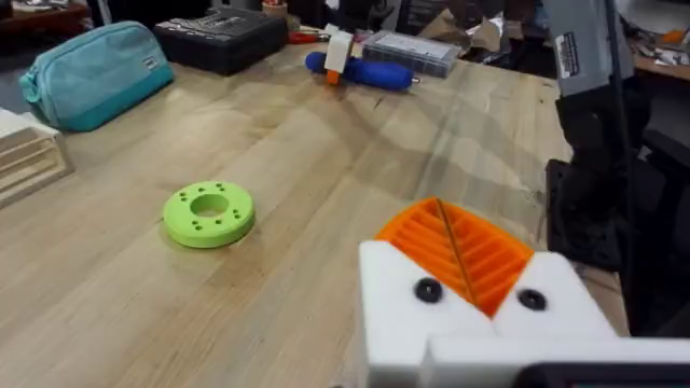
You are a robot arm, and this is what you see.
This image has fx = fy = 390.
nearer item, pixel (181, 123) vs pixel (339, 368) = pixel (339, 368)
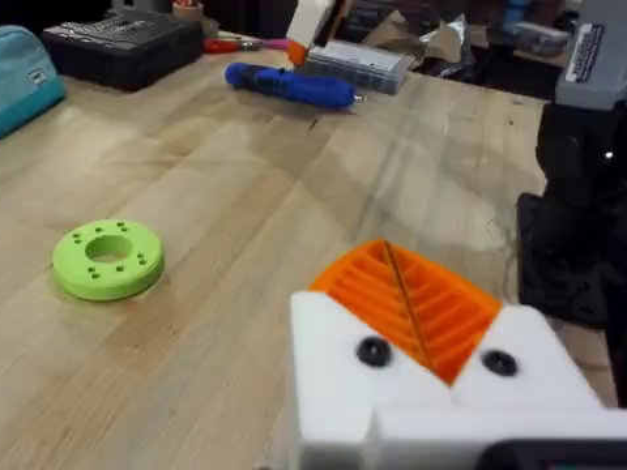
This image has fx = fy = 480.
nearer item, pixel (436, 45) vs pixel (182, 264) = pixel (182, 264)
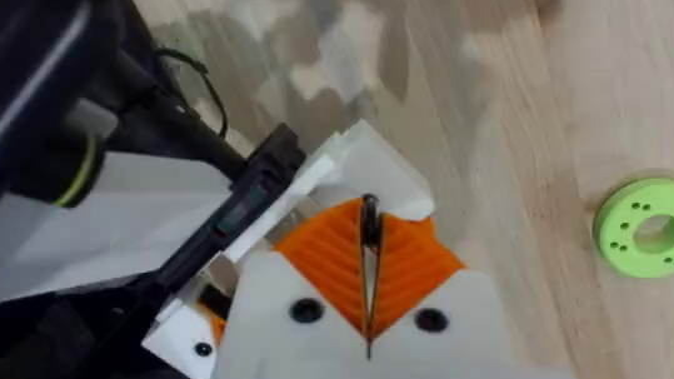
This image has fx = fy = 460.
nearer item, pixel (160, 148) vs pixel (604, 44) = pixel (160, 148)
